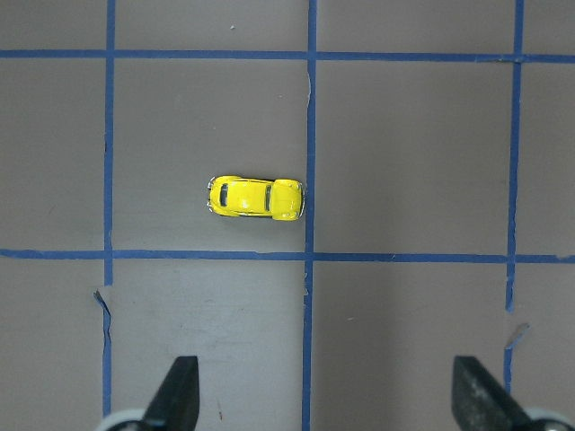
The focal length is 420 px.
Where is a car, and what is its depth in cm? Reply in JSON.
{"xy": [234, 197], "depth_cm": 46.9}
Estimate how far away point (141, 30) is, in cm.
49.1
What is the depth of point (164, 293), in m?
0.498
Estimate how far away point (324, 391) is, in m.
0.499
